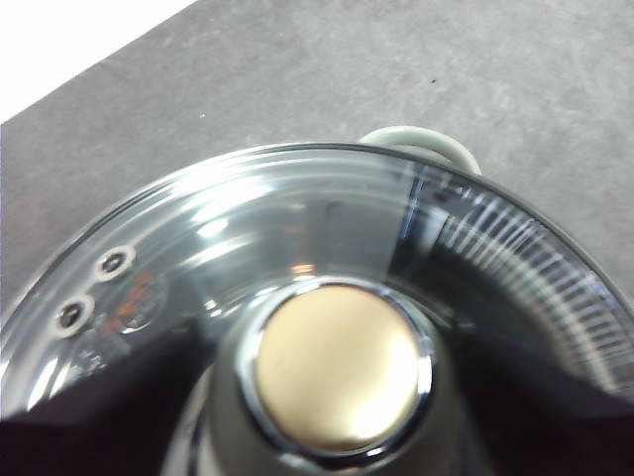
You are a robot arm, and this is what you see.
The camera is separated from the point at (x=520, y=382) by 9 cm.
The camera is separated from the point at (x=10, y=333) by 16 cm.
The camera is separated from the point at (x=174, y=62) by 45 cm.
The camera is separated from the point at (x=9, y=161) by 38 cm.
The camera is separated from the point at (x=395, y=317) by 11 cm.
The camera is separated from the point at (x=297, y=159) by 20 cm.
